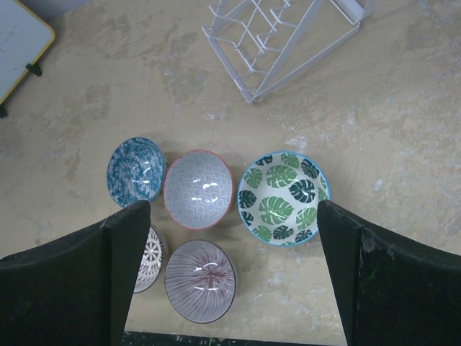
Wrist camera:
The lateral offset of the rack @ (263, 30) from the gripper fingertips is 1.9 inches right.
The lateral offset of the green-and-white leaf-patterned bowl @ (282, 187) from the gripper fingertips is 2.8 inches right.
Looking through the camera, the rack @ (263, 30) is about 18.3 inches away.
The gripper's remaining advance to be level with the green-and-white leaf-patterned bowl is 6.5 inches.
